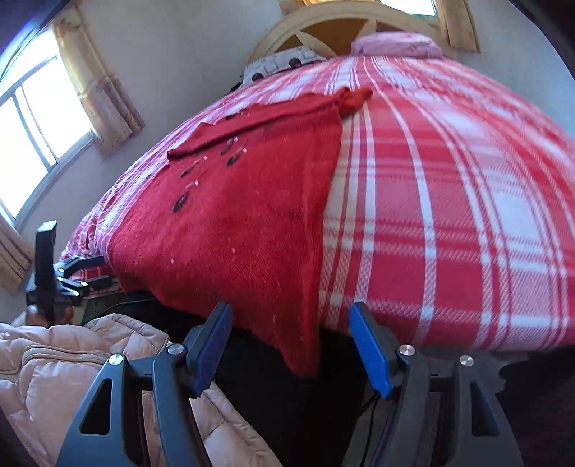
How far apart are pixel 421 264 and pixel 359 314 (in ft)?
0.18

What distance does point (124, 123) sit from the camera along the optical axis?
1.05m

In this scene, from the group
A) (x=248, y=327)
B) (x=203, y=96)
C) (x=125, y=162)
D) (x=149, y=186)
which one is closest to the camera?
(x=248, y=327)

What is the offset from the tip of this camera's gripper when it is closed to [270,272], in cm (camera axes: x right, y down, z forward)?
(-1.4, -2.0, 1.6)

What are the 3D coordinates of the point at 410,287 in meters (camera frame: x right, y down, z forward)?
(0.070, 0.024, 0.113)

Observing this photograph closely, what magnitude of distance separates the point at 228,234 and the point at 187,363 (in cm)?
12.7

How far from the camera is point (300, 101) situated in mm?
389

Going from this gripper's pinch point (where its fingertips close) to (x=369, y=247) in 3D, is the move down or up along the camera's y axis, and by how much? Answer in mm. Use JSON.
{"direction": "up", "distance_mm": 37}

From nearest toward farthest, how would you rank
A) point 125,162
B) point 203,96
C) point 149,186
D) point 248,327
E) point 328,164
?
point 248,327
point 328,164
point 149,186
point 125,162
point 203,96

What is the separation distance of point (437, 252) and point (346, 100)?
277 millimetres

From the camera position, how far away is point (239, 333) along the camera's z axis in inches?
7.00

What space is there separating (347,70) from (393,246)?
87.1 cm

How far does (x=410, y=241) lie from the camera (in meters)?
0.13

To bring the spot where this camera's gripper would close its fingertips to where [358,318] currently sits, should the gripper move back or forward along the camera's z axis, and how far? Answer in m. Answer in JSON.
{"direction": "back", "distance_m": 0.031}

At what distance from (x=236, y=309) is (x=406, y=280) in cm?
12.0

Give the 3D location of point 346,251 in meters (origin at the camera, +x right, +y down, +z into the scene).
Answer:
(0.036, 0.002, 0.139)

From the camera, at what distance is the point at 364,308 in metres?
0.10

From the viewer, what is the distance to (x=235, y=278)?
157 millimetres

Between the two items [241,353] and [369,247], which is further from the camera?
[241,353]

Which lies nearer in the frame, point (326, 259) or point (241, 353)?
point (326, 259)

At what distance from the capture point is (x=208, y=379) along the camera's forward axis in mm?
69

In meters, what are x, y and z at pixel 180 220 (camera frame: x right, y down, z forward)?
(-0.124, -0.031, 0.228)

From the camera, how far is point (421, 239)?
0.408 ft

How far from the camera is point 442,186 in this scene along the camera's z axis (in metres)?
0.14

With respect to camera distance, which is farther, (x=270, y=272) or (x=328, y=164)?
(x=328, y=164)

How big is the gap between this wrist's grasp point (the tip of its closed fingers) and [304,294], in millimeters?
12

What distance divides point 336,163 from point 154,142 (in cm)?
185.6
